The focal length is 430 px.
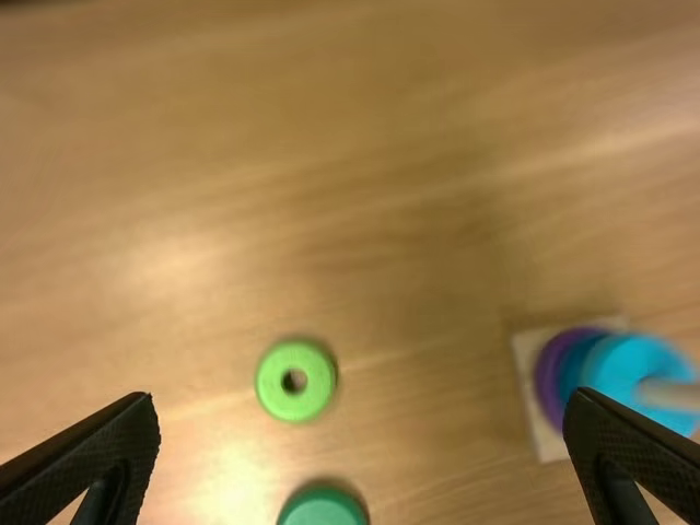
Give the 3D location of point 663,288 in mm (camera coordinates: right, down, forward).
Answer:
(239, 21, 326)

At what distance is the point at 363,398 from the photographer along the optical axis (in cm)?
29.8

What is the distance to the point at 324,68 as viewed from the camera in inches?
13.86

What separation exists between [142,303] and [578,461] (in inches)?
11.70

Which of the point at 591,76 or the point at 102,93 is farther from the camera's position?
the point at 591,76

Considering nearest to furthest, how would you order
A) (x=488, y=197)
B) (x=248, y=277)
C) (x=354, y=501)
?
(x=354, y=501) < (x=248, y=277) < (x=488, y=197)

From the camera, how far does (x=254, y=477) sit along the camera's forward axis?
11.14 inches

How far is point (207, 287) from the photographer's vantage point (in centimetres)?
30.9

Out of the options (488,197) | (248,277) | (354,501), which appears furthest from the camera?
(488,197)

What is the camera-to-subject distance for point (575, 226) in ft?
1.095

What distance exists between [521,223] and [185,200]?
0.846 ft

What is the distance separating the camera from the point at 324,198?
1.076 ft

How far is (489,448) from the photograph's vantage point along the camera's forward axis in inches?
11.59

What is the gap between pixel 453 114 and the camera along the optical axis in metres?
0.349

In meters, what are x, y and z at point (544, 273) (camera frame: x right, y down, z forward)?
(0.145, 0.010, 0.324)

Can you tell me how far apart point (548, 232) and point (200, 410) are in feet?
0.943

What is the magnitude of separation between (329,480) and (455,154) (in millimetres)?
258

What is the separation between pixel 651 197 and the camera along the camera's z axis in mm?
343

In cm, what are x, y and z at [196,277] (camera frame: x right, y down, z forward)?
(-11.4, 1.2, 31.0)

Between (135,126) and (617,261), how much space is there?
15.38 inches

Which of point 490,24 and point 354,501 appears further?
point 490,24

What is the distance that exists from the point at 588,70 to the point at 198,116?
1.086ft
